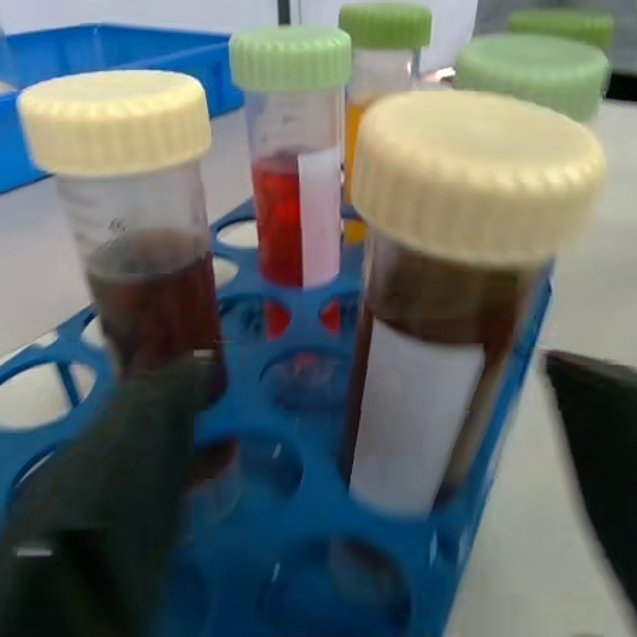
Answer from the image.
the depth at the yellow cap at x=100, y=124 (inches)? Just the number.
3.8
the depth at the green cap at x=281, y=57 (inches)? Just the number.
5.8
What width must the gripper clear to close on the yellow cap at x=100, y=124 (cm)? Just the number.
3.3
